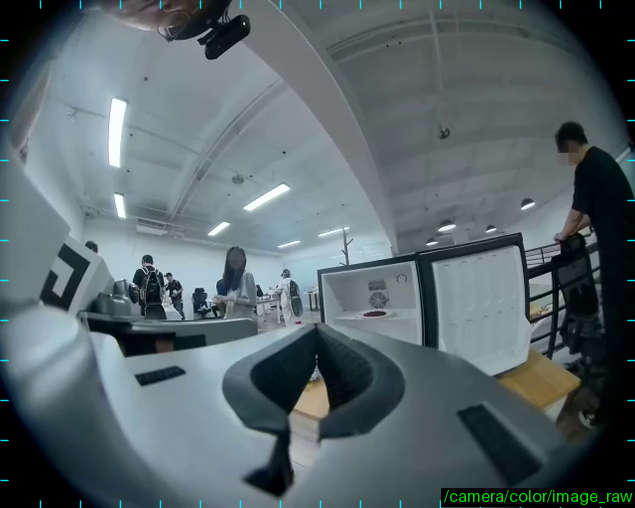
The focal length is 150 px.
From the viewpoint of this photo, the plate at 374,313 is 0.56 m away.
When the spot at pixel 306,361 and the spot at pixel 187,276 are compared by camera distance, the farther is the spot at pixel 187,276.
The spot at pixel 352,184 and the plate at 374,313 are 3.79 m apart.
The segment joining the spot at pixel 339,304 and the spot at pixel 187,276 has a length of 5.51 m.
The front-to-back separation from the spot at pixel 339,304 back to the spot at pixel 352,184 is 2.99 m.
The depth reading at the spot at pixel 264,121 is 1.81 m.
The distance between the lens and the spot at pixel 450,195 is 3.52 m.
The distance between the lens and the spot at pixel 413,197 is 3.94 m.
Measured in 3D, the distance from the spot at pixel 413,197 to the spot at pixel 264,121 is 4.29 m.
